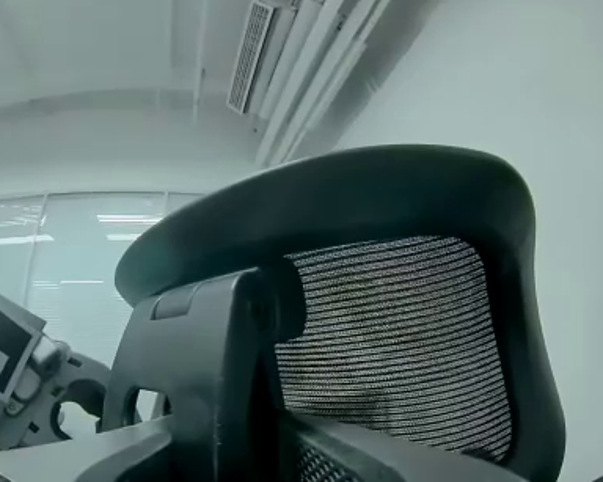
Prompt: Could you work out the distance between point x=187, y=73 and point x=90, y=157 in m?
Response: 1.12 m

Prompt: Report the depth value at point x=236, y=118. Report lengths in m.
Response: 2.38 m

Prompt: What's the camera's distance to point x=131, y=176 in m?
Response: 1.65 m

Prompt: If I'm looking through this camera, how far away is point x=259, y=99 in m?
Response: 1.78 m

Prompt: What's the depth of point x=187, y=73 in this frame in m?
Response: 1.79 m

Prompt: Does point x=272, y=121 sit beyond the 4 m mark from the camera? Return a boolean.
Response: False

